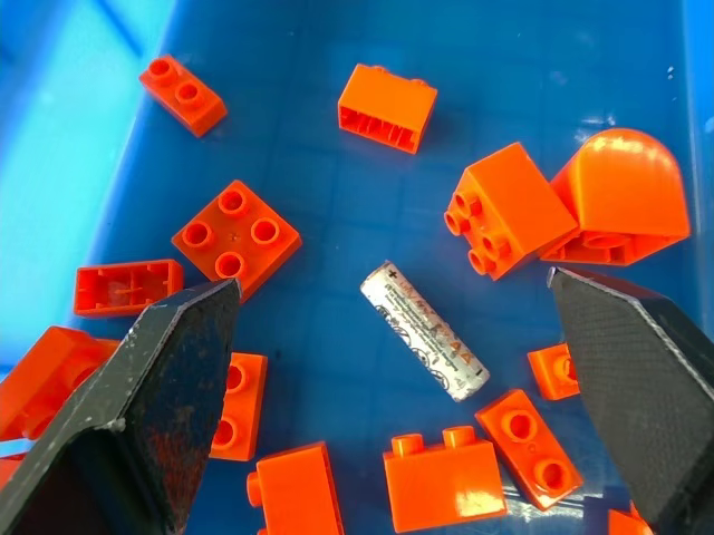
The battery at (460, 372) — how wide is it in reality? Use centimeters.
Around 1.3 cm
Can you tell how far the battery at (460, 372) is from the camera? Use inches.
Around 5.1 in
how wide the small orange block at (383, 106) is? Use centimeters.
Around 3.1 cm
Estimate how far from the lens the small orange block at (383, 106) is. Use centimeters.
Around 15.1 cm
